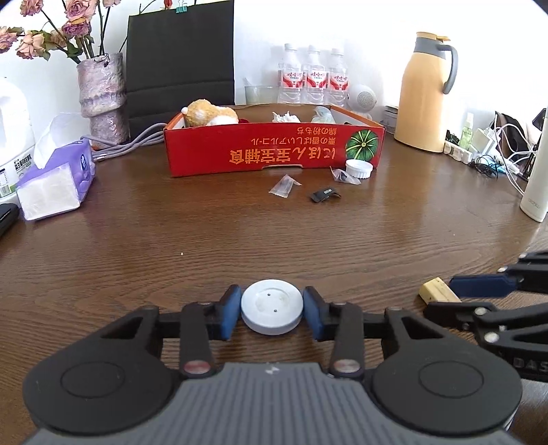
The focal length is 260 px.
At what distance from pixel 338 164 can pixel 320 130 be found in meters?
0.064

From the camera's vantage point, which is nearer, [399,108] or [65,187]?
[65,187]

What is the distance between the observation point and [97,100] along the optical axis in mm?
432

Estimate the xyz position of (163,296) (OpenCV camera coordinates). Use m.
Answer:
(-0.080, 0.049, 0.169)

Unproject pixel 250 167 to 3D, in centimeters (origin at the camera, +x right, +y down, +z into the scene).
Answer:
(-3.2, -8.7, 35.2)

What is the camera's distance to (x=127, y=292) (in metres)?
0.168

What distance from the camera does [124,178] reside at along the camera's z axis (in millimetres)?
344

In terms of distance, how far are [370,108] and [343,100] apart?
8.1cm

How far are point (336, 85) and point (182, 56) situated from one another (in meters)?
0.385

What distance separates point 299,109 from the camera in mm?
524

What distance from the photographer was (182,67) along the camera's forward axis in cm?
45.2

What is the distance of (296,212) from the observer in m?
0.267

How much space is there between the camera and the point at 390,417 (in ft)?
0.130

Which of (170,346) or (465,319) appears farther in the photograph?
(170,346)

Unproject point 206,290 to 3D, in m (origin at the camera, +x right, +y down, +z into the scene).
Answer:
(-0.048, 0.044, 0.177)

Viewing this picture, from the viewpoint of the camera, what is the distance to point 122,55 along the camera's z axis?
1.423 ft

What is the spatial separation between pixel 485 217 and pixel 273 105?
18.18 inches

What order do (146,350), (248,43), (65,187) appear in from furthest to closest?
(248,43) > (65,187) > (146,350)

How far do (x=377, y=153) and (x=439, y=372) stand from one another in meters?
0.383

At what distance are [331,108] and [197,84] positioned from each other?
304 millimetres

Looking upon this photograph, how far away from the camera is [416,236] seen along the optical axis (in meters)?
0.236

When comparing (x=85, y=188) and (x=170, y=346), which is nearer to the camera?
(x=170, y=346)

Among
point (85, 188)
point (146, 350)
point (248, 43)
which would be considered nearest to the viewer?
point (146, 350)
